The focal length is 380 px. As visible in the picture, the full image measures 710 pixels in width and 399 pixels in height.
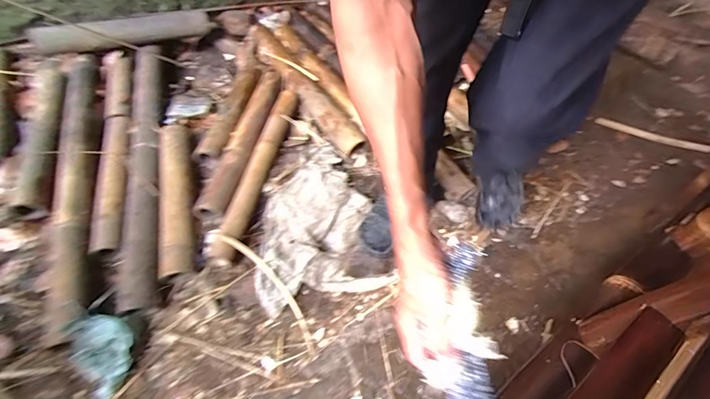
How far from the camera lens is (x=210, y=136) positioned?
1.022 m

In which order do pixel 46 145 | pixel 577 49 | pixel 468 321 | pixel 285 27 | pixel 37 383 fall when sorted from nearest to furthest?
pixel 468 321, pixel 577 49, pixel 37 383, pixel 46 145, pixel 285 27

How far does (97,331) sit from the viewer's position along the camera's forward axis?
2.489 ft

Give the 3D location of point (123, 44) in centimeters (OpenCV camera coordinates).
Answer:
(-72.8, -48.6, 120.6)

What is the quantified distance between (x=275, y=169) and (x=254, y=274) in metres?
0.287

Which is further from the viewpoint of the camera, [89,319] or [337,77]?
[337,77]

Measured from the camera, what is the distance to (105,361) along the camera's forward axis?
755 millimetres

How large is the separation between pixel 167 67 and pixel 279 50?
0.358 metres

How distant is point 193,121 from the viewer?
3.622ft

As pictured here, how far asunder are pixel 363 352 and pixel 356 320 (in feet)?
0.259

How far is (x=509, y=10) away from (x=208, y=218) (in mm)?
766

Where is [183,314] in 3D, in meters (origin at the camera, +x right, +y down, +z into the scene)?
(-0.380, 0.255, 0.849)

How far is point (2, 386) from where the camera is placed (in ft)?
2.434

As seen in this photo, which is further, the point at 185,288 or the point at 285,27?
the point at 285,27

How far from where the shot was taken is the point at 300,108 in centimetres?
115.4

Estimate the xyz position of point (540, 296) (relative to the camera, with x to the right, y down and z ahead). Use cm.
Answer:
(43.8, 22.8, 90.7)

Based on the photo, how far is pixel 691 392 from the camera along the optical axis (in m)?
0.234

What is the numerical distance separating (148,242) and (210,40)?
76.0cm

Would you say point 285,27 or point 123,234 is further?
point 285,27

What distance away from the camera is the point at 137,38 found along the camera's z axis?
1.209 m

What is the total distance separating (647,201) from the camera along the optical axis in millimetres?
1098

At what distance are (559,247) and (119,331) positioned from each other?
3.366ft

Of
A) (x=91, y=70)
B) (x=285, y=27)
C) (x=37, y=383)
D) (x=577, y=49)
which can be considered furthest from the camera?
(x=285, y=27)
